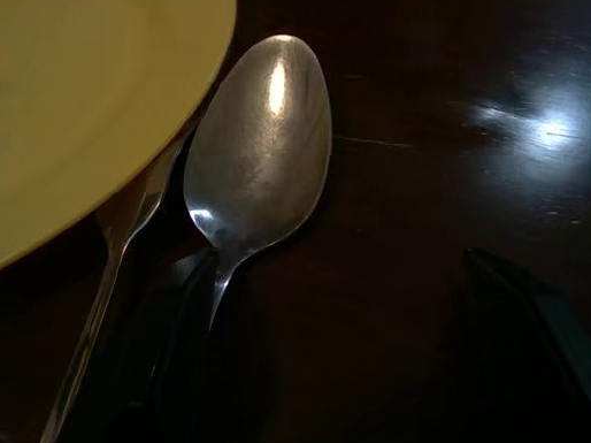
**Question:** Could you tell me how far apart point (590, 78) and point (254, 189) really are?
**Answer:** About 11.5 centimeters

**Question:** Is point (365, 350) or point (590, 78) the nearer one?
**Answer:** Point (365, 350)

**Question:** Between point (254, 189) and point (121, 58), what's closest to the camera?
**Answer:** Point (254, 189)

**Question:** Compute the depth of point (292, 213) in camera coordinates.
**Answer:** About 13.1 centimeters

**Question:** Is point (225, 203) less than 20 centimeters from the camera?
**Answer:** Yep

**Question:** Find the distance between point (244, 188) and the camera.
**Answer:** About 11.4 centimeters

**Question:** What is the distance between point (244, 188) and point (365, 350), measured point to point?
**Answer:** About 4.8 centimeters

